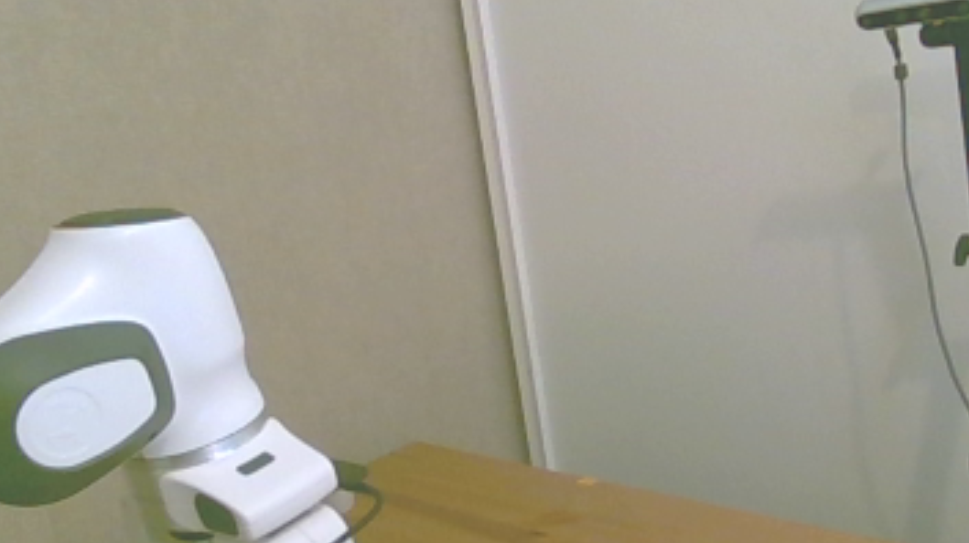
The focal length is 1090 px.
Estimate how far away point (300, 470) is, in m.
0.612
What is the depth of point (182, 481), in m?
0.603
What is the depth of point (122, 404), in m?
0.548
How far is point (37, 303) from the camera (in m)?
0.546
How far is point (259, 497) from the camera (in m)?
0.590
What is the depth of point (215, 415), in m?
0.611
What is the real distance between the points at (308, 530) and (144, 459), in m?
0.100
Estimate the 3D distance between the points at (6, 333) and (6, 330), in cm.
0.2
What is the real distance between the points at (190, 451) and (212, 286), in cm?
9.2
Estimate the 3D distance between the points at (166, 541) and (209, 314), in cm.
18.0
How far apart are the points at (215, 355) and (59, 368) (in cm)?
9.5
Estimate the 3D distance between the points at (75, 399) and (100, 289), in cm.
6.2
